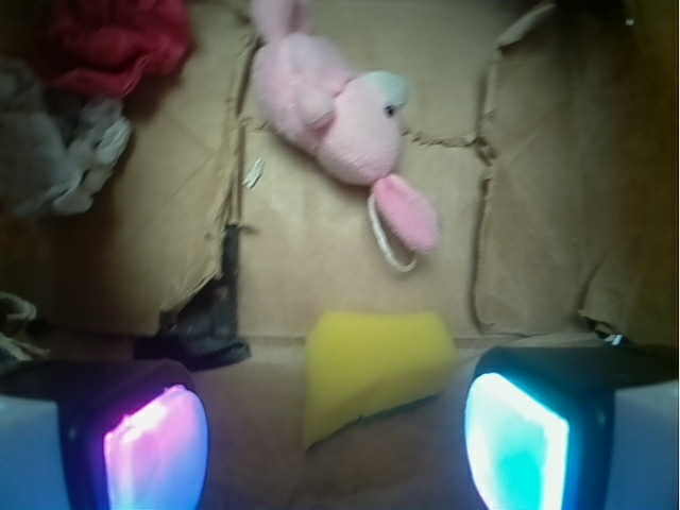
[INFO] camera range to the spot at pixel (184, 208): 5.8 in
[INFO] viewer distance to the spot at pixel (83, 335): 5.9 in
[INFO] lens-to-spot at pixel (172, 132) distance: 5.9 in
